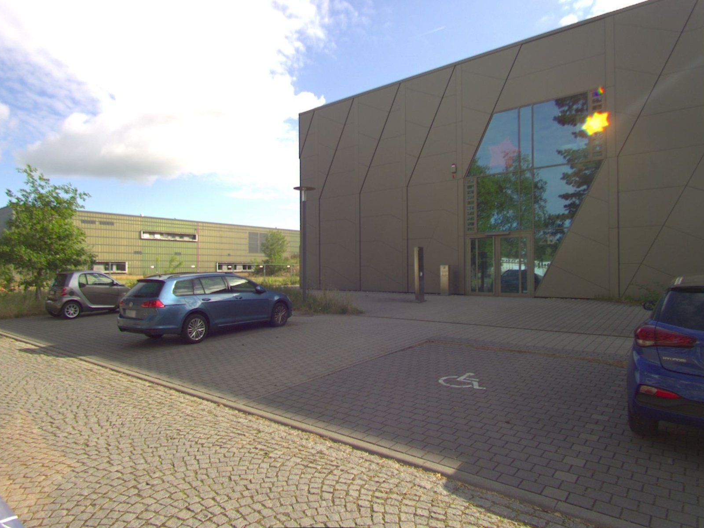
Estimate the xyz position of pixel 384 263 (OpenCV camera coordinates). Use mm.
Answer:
(1548, -4, 21541)

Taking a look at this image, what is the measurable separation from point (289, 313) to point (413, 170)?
37.6ft

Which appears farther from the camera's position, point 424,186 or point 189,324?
point 424,186

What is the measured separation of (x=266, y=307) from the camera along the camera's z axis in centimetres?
1091

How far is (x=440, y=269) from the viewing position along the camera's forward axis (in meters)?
18.8

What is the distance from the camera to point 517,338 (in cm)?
906

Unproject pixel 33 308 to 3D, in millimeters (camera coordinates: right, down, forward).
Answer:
(-11413, 1548, 14986)

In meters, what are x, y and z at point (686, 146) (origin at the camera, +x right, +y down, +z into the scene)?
(10.65, -3.65, 14.81)

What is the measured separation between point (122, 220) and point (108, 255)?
19.9 feet

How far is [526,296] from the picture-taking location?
1761 centimetres

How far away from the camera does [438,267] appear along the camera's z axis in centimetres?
1981

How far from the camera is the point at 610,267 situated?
16.0 meters

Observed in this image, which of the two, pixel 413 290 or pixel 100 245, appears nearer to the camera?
pixel 413 290

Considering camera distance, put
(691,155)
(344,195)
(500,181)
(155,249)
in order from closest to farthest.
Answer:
1. (691,155)
2. (344,195)
3. (500,181)
4. (155,249)

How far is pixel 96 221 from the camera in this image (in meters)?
65.6

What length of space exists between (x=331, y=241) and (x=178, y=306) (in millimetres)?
15010

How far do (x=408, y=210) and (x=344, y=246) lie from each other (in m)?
4.06

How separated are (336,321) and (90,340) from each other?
19.6ft

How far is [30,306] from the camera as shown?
14906 millimetres

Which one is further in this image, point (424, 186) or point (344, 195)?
point (344, 195)

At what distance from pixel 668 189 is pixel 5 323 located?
2172 cm

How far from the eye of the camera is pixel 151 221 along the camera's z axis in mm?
72921

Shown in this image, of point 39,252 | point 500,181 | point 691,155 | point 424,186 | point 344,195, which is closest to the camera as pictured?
point 691,155
